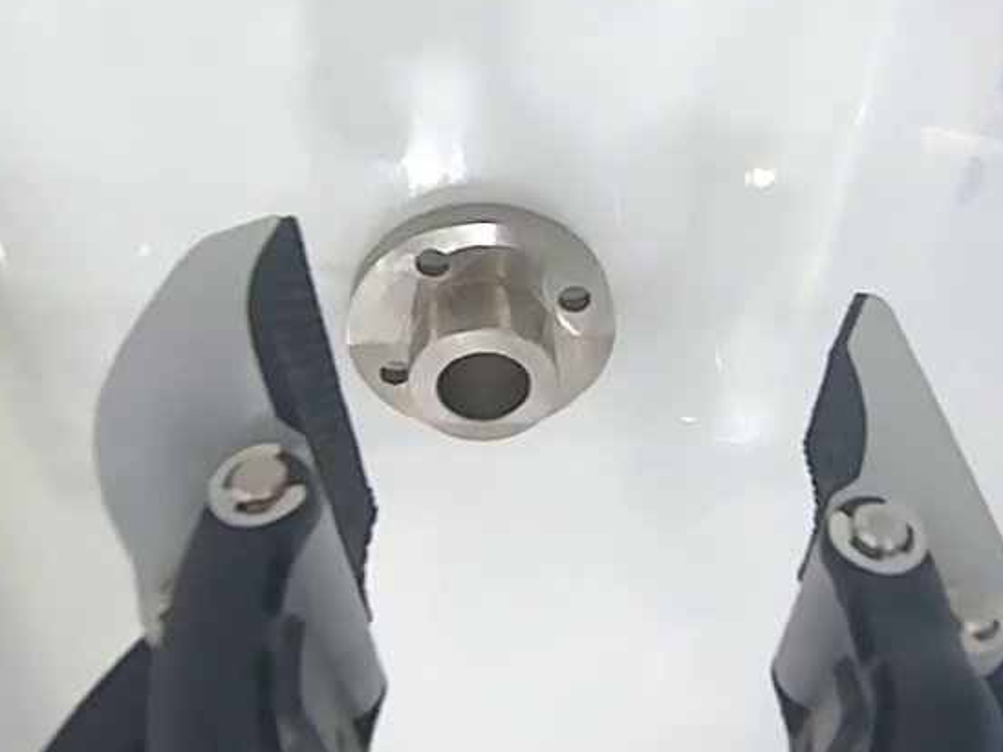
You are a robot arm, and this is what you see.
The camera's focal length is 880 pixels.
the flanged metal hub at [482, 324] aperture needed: 5.3 cm
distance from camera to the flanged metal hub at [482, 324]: 16.3 cm
